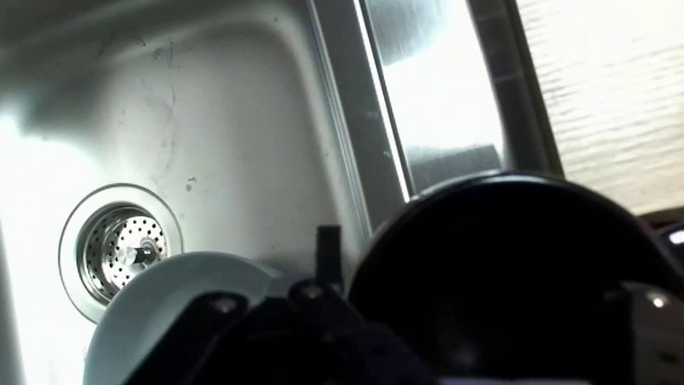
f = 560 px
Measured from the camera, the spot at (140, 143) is 0.459 m away.
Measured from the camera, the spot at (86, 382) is 0.369 m away.
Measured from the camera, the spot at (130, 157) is 0.459 m away.
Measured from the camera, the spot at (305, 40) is 0.424 m away.
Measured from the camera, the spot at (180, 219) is 0.444 m away.
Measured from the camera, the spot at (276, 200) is 0.425 m away.
